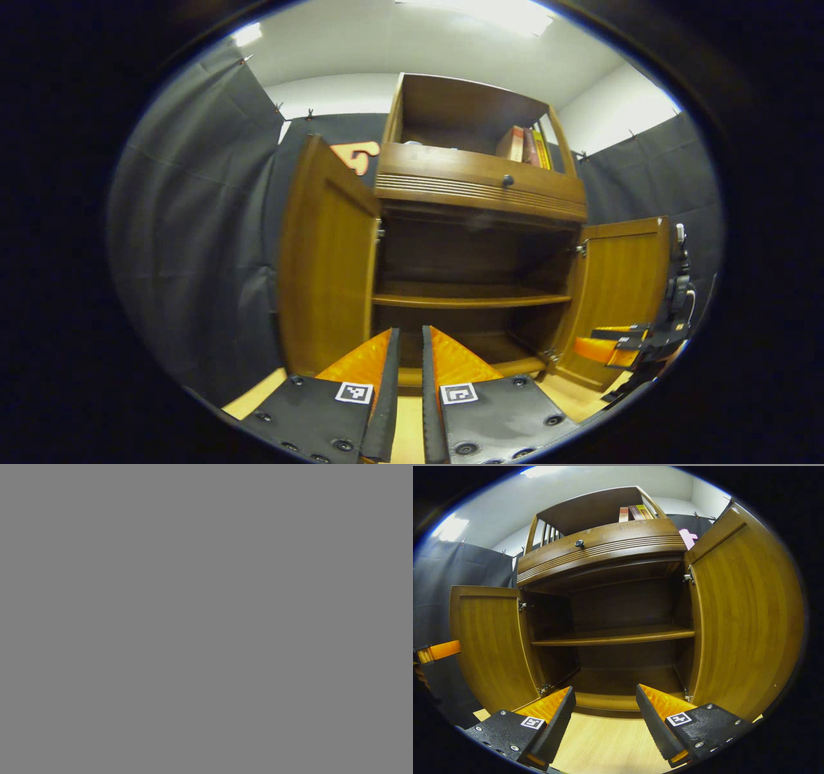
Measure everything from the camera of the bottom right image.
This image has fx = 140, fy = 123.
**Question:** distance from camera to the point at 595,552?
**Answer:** Approx. 0.359 meters

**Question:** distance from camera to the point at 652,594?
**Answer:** Approx. 0.709 meters

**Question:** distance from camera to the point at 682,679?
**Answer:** Approx. 0.464 meters

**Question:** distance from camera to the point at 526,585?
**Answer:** Approx. 0.414 meters

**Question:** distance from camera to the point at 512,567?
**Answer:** Approx. 1.080 meters

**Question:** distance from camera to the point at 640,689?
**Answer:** Approx. 0.137 meters

